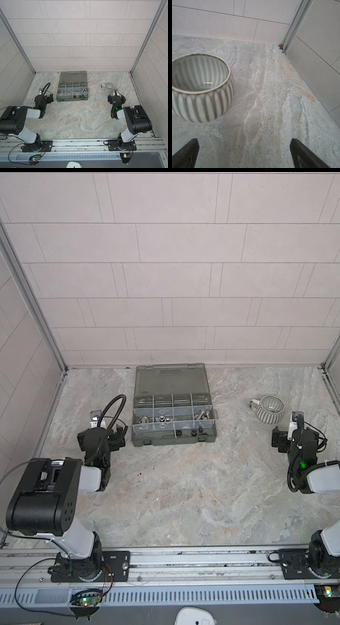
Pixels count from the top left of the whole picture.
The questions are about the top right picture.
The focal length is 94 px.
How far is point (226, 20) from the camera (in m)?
0.351
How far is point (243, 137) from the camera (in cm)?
16.2
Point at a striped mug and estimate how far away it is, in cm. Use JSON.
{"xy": [198, 94], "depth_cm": 10.8}
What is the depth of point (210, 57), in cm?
16.0
